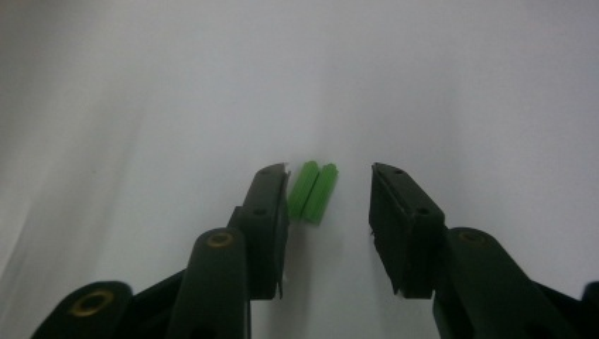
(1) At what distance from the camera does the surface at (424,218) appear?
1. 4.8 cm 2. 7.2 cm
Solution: 2.
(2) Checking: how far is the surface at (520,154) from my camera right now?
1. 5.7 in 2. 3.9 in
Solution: 1.
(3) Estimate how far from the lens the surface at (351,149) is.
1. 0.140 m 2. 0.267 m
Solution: 1.
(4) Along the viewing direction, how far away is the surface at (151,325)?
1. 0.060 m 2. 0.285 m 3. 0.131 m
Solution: 1.
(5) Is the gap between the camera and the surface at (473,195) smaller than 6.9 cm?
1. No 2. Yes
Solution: 1.
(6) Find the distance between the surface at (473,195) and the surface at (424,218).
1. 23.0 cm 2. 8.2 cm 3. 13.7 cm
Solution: 2.
